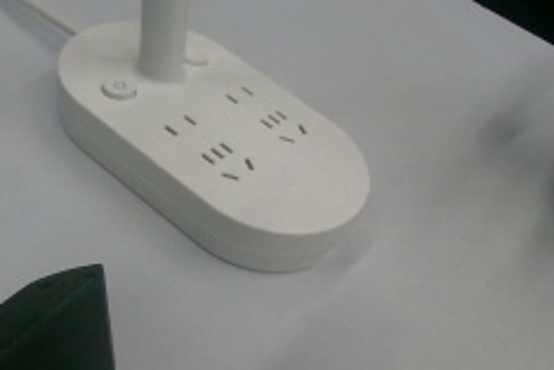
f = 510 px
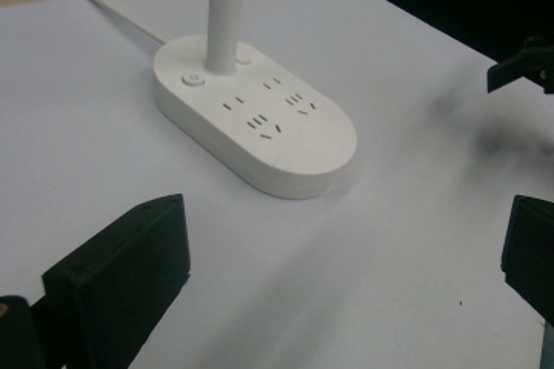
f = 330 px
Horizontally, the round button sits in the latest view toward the left.
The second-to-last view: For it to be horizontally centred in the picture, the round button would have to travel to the right.
